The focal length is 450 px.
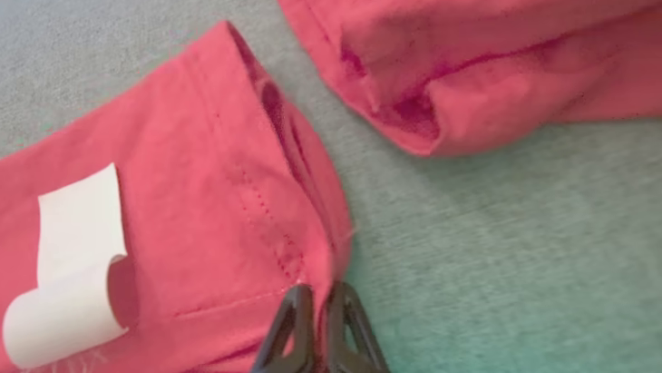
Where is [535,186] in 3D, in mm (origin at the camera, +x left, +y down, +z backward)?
(-50, 0, -113)

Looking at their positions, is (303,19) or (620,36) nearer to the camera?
(620,36)

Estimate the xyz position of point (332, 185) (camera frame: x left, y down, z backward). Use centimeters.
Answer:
(0.0, 0.0, -12.0)

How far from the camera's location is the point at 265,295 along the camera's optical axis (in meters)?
0.105

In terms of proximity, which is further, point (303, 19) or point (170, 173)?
point (303, 19)

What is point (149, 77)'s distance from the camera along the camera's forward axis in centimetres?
15.3

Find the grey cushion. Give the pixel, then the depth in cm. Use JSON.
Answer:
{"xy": [640, 261], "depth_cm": 9.9}

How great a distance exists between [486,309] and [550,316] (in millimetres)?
13

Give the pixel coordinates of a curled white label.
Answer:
[78, 261]

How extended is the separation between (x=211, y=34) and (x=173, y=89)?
0.021 m

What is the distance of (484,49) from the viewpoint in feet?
0.364

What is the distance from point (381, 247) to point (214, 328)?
0.046 m

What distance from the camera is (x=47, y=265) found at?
0.123 metres

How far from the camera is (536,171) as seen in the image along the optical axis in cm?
11.5

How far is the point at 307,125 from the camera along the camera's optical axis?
0.130m

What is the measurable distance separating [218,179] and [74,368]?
6.2 cm

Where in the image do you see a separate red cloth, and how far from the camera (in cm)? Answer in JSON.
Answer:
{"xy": [550, 17], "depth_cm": 10.3}

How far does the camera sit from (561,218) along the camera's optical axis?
10.7cm

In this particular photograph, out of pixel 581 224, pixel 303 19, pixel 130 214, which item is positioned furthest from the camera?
pixel 303 19

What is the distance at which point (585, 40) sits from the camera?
11.0cm
